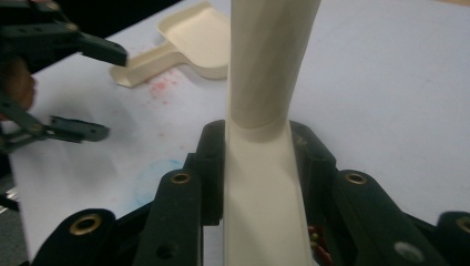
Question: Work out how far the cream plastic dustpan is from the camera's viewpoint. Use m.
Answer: Roughly 0.337 m

